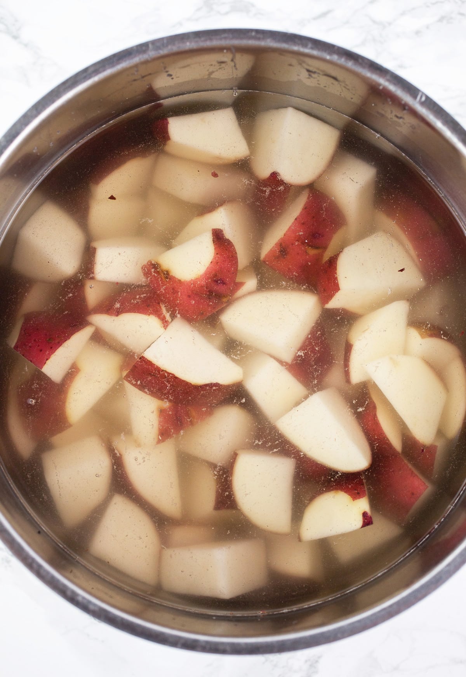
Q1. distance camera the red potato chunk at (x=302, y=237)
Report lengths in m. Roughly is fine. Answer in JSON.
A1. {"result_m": 0.33}

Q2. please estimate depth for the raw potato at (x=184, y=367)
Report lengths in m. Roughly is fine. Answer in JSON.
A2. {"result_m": 0.31}

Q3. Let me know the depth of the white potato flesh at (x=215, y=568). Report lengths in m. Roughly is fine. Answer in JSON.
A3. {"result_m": 0.33}

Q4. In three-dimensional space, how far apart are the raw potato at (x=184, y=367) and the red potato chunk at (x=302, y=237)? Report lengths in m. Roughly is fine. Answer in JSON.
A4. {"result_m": 0.08}

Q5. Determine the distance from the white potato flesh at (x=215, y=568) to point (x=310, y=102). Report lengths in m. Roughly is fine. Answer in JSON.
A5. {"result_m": 0.23}

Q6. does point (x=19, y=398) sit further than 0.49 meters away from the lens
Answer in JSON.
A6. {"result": false}

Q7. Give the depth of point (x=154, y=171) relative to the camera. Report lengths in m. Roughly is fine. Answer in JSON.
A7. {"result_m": 0.34}

